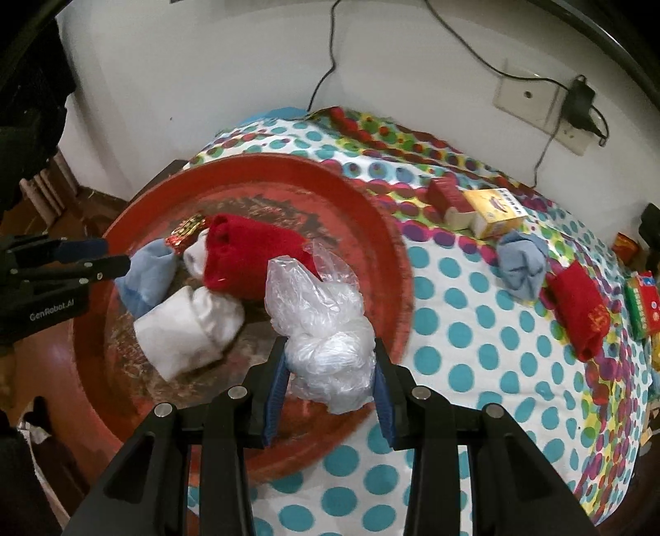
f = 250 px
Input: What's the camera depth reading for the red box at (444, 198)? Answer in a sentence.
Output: It's roughly 25.0 centimeters from the lens.
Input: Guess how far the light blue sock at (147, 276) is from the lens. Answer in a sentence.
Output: The camera is 17.9 centimeters from the light blue sock at (147, 276).
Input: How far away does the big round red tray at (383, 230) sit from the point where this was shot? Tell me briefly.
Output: 21.3 centimeters, roughly.
